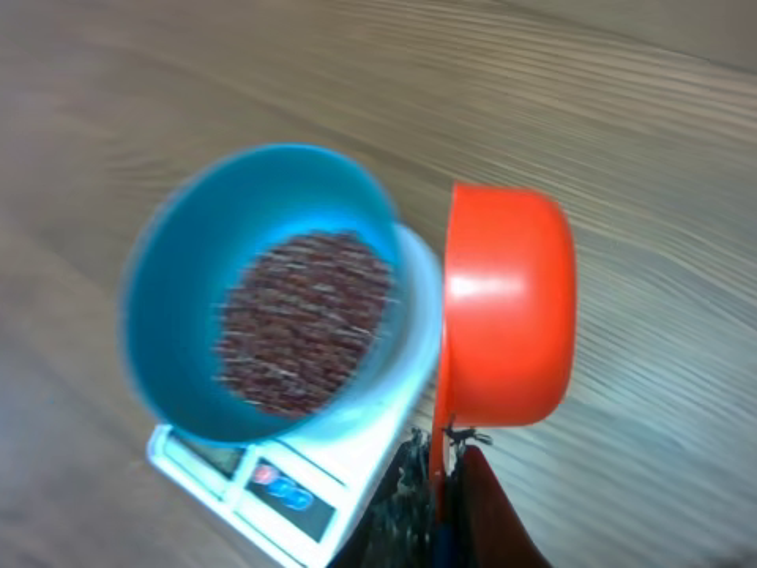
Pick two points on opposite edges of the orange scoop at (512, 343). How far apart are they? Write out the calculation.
Real span ≈ 2.9 cm
Opposite edges: (443, 338), (572, 348)
Span in the image = √((572 - 443)² + (348 - 338)²) = 129 px
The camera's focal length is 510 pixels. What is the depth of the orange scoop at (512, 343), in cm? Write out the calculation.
Depth = focal length × real span / span in the image = 510 × 2.9 / 129 = 11.5 cm
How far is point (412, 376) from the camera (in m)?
0.318
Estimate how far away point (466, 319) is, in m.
0.107
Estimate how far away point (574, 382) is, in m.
0.317
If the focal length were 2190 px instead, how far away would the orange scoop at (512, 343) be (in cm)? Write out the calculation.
Depth = focal length × real span / span in the image = 2190 × 2.9 / 129 = 49.2 cm
